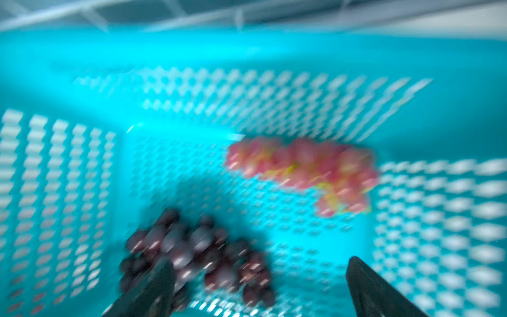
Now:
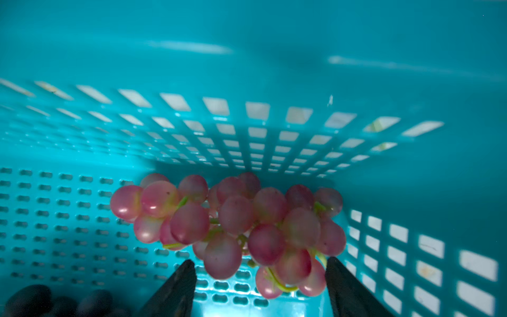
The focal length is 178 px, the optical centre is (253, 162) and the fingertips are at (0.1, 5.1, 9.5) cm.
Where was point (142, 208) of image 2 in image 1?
[246, 155]
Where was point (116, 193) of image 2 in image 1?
[229, 148]
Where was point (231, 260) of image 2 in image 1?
[303, 182]
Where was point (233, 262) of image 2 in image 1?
[304, 184]
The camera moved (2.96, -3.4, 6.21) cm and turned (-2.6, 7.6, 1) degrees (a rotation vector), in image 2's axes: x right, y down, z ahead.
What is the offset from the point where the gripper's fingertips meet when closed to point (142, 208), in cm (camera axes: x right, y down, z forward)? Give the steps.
Match in image 1: (246, 155)
Lens distortion: small
With the camera's turn undone = (246, 155) rotated by (2.6, -7.6, -1) degrees = (222, 147)
Shift in x = 222 - 142 = 80 px
Pixels from centre = 222 - 253 = -31 px
Depth = (focal length × move right - pixels from centre × move ahead) / shift = (178 × 2.96 - (-31) × 6.21) / 80 = (526.88 - (-192.51)) / 80 = 719.39 / 80 = 9.0 cm
Right of the camera ≈ -5.7 cm
Down from the camera ≈ 2.1 cm
Offset = (right, down, depth) - fingertips = (-5.7, 2.1, 9.0) - (0.1, 5.1, 9.5) = (-5.8, -3.0, -0.5) cm
Would closing now pinch that exact spot? no
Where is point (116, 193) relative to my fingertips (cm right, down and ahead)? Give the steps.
Match in image 1: (229, 148)
Lens distortion: small
With the camera's turn undone = (229, 148) rotated by (2.6, -7.6, -1) degrees = (204, 140)
Shift in x = 204 - 116 = 88 px
Pixels from centre = 204 - 253 = -49 px
Depth = (focal length × move right - pixels from centre × move ahead) / shift = (178 × 2.96 - (-49) × 6.21) / 88 = (526.88 - (-304.29)) / 88 = 831.17 / 88 = 9.4 cm
Right of the camera = (x - centre x) × depth / focal length = (116 - 253) × 9.4 / 178 = -7.2 cm
Down from the camera = (y - centre y) × depth / focal length = (193 - 162) × 9.4 / 178 = 1.6 cm
Offset = (right, down, depth) - fingertips = (-7.2, 1.6, 9.4) - (0.1, 5.1, 9.5) = (-7.3, -3.5, -0.1) cm
Would closing now pinch that exact spot? no
